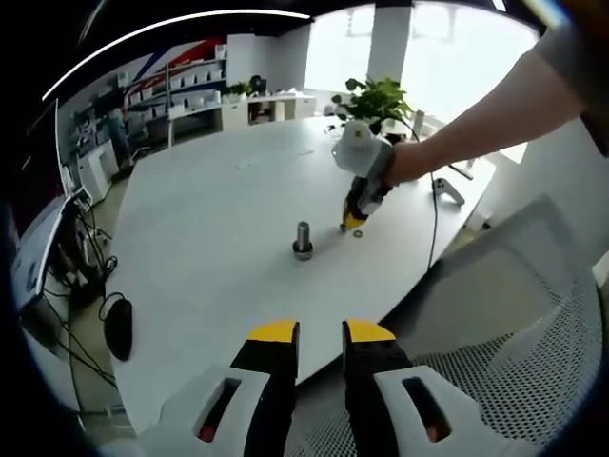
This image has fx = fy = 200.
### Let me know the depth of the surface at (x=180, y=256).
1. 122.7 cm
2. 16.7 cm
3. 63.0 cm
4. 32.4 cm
4

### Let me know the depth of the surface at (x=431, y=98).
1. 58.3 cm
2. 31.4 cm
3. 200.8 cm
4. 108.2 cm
3

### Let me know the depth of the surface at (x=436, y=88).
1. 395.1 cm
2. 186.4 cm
2

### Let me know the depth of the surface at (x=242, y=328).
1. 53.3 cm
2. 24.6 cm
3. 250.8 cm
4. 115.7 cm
2

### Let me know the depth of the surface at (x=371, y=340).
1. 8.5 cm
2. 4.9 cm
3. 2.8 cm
1

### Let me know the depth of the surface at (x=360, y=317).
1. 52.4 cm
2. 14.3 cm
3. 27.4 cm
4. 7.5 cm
3

